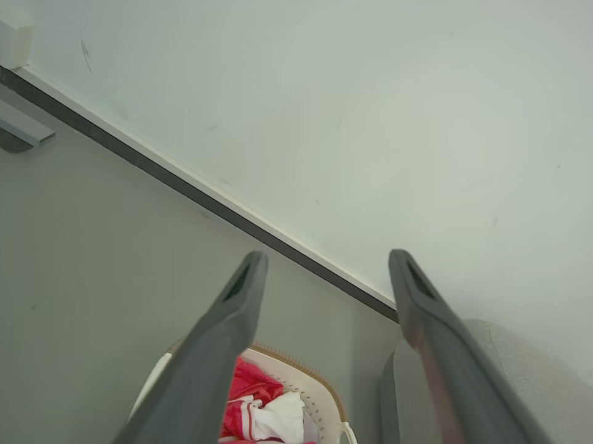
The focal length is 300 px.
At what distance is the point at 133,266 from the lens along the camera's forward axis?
58.2 centimetres

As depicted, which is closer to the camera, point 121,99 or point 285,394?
point 285,394

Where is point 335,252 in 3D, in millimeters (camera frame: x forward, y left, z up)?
(812, -108, -84)

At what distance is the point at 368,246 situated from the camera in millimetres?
781

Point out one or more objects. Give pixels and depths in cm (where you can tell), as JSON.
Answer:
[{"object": "seat", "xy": [506, 364]}, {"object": "clothing", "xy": [252, 394]}, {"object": "basket", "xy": [320, 382], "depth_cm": 47.4}]

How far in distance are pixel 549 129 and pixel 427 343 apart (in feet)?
2.271

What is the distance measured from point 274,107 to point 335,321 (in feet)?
1.784

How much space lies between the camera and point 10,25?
55.9 centimetres

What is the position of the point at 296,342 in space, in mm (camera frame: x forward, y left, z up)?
(677, -2, -276)

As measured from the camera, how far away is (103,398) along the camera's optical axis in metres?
0.428

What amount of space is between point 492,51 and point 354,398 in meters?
0.753

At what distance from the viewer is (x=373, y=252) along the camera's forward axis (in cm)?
79.1

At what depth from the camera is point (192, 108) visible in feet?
2.110

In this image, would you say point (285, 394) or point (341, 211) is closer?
point (285, 394)

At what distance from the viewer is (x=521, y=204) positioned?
25.22 inches

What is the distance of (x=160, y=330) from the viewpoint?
0.532m

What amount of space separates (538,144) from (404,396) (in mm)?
577
